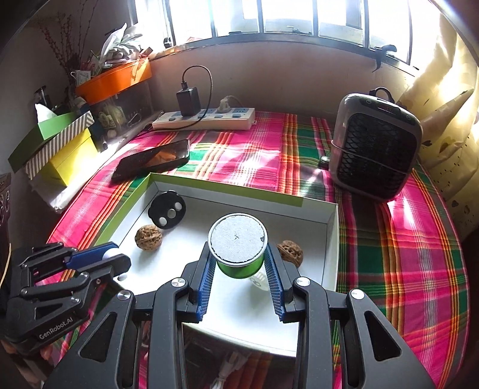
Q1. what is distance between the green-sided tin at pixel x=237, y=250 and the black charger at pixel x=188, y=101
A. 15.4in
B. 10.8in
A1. A. 15.4in

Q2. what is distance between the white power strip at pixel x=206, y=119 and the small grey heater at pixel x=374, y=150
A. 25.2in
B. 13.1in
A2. B. 13.1in

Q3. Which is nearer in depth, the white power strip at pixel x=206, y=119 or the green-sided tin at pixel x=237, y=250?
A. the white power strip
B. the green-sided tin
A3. B. the green-sided tin

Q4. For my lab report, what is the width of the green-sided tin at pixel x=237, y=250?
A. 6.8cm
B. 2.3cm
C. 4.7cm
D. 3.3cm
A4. D. 3.3cm

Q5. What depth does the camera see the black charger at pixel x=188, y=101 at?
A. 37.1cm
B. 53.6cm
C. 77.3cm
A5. A. 37.1cm

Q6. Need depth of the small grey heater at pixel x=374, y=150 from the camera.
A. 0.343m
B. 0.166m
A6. B. 0.166m

